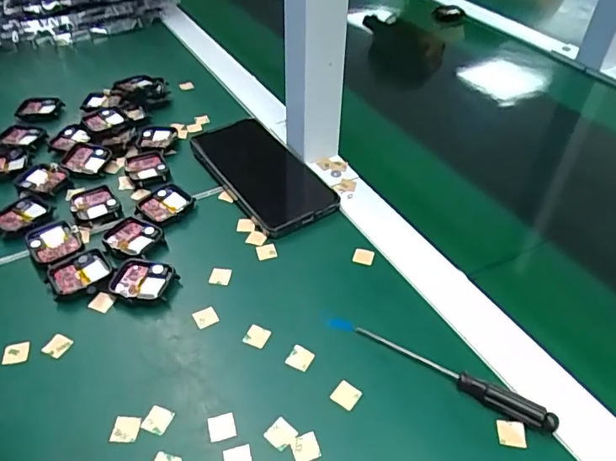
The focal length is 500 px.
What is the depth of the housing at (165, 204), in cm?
44.6
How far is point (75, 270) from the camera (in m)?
0.38
